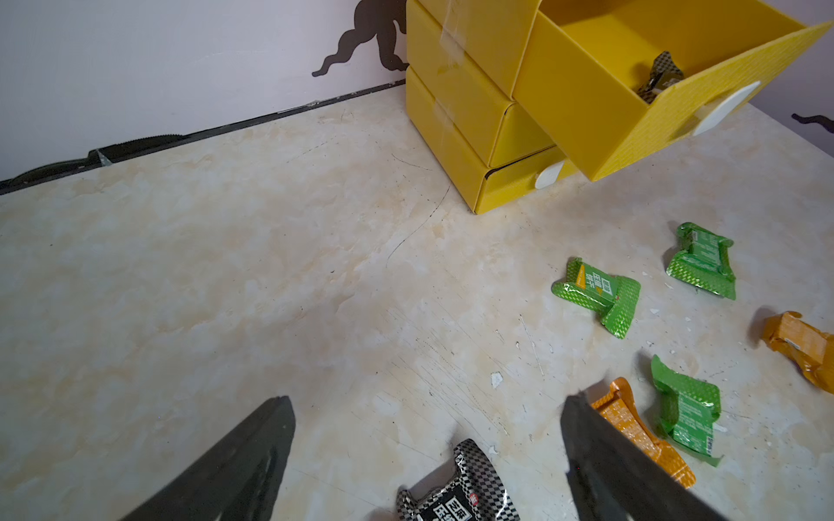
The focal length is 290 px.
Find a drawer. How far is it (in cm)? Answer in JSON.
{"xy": [499, 129], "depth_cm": 26.3}
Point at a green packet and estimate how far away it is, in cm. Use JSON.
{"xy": [606, 294], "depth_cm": 30.8}
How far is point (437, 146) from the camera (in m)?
0.390
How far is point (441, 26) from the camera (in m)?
0.287
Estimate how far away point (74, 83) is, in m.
0.355
